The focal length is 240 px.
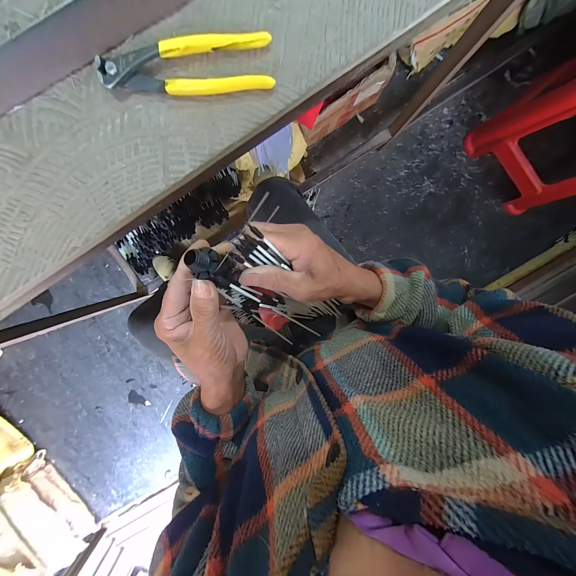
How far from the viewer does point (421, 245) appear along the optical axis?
1.103m

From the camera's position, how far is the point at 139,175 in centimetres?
25.5

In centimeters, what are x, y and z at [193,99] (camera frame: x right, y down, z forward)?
(-9.6, -19.1, 24.5)

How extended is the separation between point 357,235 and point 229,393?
38.37 inches

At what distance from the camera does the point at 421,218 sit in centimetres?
108.3

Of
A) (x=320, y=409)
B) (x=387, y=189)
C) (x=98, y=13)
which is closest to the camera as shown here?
(x=320, y=409)

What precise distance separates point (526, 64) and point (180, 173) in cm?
166.4

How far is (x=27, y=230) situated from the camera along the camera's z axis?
0.260 meters

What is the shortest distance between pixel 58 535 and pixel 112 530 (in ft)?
0.746

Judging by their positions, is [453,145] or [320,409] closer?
[320,409]

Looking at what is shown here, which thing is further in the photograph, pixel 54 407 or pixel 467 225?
pixel 54 407

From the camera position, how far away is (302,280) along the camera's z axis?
0.670 ft

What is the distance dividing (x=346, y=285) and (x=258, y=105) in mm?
203

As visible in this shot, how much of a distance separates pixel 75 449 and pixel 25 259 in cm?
155.1

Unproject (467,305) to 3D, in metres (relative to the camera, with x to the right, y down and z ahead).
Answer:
(0.186, 0.019, 0.251)

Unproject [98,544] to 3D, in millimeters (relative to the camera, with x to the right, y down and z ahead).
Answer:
(-942, 1276, 1204)

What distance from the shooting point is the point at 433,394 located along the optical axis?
0.575 ft

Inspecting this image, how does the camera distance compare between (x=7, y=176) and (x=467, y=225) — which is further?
(x=467, y=225)

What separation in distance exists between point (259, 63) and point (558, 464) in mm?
377

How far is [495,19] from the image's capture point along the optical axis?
17.36 inches

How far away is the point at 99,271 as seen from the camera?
1.096 meters

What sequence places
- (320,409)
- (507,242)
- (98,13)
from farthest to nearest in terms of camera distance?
(507,242)
(98,13)
(320,409)

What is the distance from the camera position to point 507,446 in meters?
0.133
